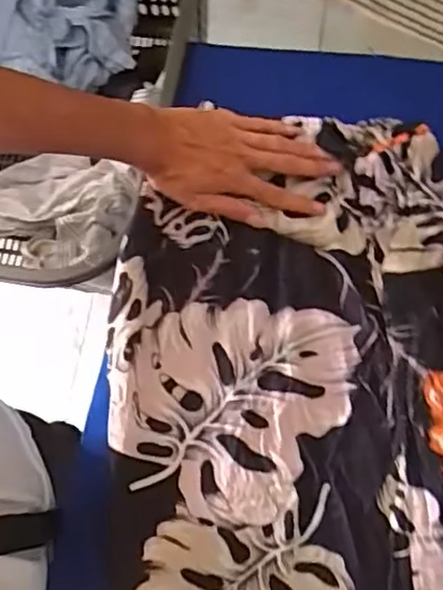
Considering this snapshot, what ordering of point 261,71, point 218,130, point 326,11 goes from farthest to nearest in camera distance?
point 326,11 > point 261,71 > point 218,130

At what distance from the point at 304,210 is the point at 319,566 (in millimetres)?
294

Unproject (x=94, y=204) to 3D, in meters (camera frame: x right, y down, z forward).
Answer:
(-0.161, -0.115, 0.791)

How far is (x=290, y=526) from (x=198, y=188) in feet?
0.933

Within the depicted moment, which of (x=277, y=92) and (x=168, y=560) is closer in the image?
(x=168, y=560)

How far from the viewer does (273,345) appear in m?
0.535

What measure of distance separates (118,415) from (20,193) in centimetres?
49.1

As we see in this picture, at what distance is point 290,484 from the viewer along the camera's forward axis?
19.90 inches

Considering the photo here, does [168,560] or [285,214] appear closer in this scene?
[168,560]

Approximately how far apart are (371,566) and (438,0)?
137.8cm

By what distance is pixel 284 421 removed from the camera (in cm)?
51.8

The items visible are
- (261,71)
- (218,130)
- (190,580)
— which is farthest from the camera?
(261,71)

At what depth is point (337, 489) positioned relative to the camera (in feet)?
1.661

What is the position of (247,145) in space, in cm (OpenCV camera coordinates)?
(2.3, -13.1, 53.8)

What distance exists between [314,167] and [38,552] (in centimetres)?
37.8

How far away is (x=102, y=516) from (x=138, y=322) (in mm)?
153

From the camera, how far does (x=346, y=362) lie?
0.536m

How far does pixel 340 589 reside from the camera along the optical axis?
491mm

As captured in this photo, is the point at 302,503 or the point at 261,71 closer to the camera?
the point at 302,503

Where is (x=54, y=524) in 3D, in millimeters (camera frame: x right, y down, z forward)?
(-128, 176, 495)

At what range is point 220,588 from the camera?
0.490 m

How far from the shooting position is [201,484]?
1.665 feet

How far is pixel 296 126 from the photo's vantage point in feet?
1.819
